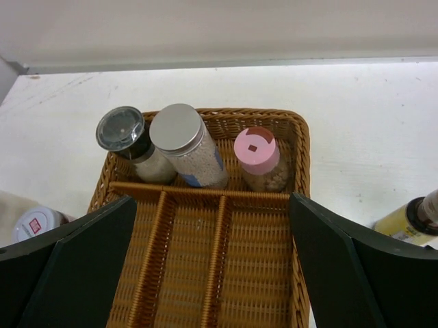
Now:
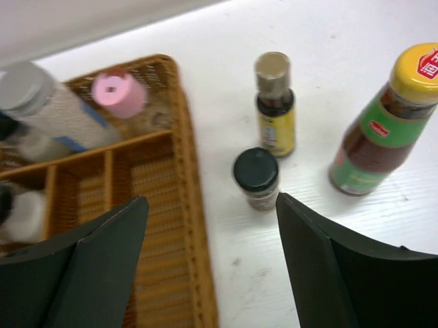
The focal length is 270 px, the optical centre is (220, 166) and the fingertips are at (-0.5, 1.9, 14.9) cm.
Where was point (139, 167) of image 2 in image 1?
[241, 214]
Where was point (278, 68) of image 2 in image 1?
out of view
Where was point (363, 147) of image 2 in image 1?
out of view
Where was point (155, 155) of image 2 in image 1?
[260, 208]
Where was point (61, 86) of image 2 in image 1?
[206, 130]
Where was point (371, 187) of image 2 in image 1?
out of view
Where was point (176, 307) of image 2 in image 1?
out of view
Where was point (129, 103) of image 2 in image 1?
[265, 166]
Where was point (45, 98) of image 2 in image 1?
[196, 144]
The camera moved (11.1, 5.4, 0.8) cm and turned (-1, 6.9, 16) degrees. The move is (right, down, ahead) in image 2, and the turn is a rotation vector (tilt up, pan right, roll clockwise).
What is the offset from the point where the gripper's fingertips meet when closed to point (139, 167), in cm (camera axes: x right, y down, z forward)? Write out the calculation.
Same point in image 1: (241, 214)
Lens distortion: small
Without the rotation = (241, 214) rotated by (1, -6.9, -16) degrees = (221, 206)
Shift in x = 221 - 139 = 82 px
Pixels from centre = 221 - 220 = 1 px
Depth = (focal length · move right - pixels from centre · move ahead) / shift = (270 · 11.1 - 1 · 0.8) / 82 = (2997 - 0.8) / 82 = 2996.2 / 82 = 36.5 cm
Right of the camera = (x - centre x) · depth / focal length = (139 - 220) · 36.5 / 270 = -10.9 cm
Down from the camera = (y - centre y) · depth / focal length = (167 - 166) · 36.5 / 270 = 0.1 cm
Offset = (right, down, depth) - fingertips = (-10.9, 0.1, 36.5) - (-0.5, 1.9, 14.9) = (-10.4, -1.8, 21.6) cm
Between the fingers? no
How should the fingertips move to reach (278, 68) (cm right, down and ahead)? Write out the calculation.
Same point in image 1: out of view, so can't triangulate
Estimated depth ≈ 20.9 cm
Right of the camera = (x - centre x) · depth / focal length = (278 - 220) · 20.9 / 270 = 4.5 cm
Down from the camera = (y - centre y) · depth / focal length = (68 - 166) · 20.9 / 270 = -7.6 cm
Offset = (right, down, depth) - fingertips = (4.5, -7.6, 20.9) - (-0.5, 1.9, 14.9) = (5.0, -9.5, 6.0) cm
Between the fingers? no
